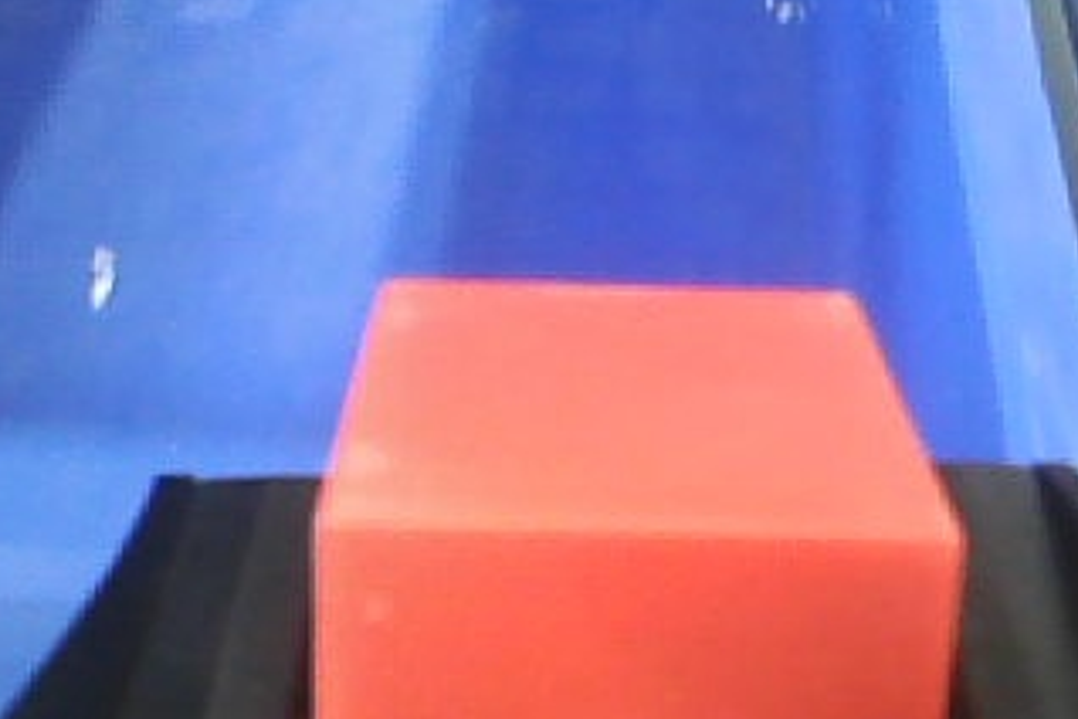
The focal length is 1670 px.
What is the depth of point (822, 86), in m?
0.55
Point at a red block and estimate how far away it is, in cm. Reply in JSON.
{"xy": [645, 544], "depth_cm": 8.3}
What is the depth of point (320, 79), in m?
0.56
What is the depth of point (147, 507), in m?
0.10
